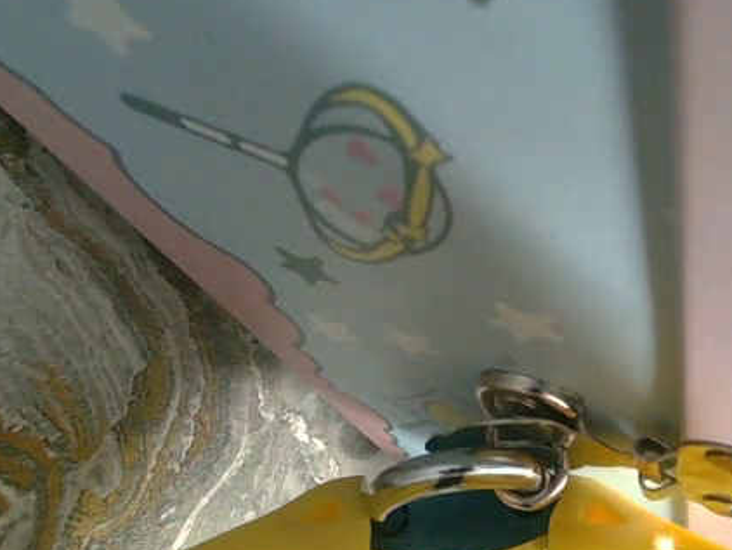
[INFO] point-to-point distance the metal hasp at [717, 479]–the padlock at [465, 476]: 2.9 centimeters
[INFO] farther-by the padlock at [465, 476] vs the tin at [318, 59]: 2.9 centimeters
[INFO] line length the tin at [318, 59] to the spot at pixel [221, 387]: 7.1 centimeters
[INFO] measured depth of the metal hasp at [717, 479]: 7.3 centimeters
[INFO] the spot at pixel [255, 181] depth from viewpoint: 6.5 centimeters
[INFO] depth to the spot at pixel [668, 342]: 6.1 centimeters
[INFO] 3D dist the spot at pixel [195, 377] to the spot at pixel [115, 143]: 4.5 centimeters
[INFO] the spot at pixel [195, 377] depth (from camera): 10.4 centimeters
